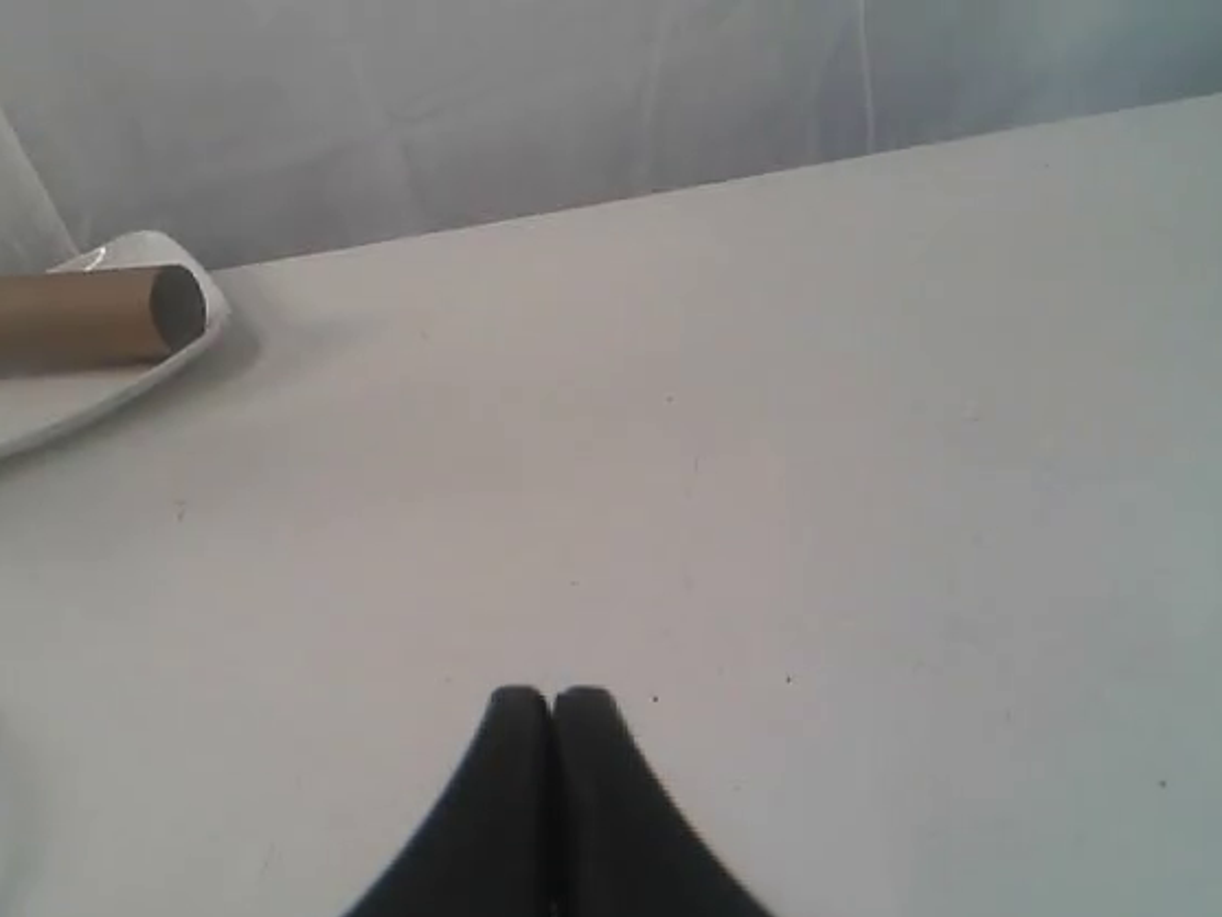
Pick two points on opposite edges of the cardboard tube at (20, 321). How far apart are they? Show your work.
True size ~ 5.4 cm
Endpoints: (17, 278), (24, 372)
Size in pixels = sqrt((24 - 17)**2 + (372 - 278)**2) = 94 px
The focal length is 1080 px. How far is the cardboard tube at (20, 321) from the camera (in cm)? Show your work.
Depth = focal length * true size / size in pixels = 1080 * 5.4 / 94 = 62.0 cm
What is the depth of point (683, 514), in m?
0.412
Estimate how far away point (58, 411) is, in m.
0.600
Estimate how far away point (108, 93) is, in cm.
73.9
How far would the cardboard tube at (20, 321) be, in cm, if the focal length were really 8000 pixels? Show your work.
Depth = focal length * true size / size in pixels = 8000 * 5.4 / 94 = 459.6 cm
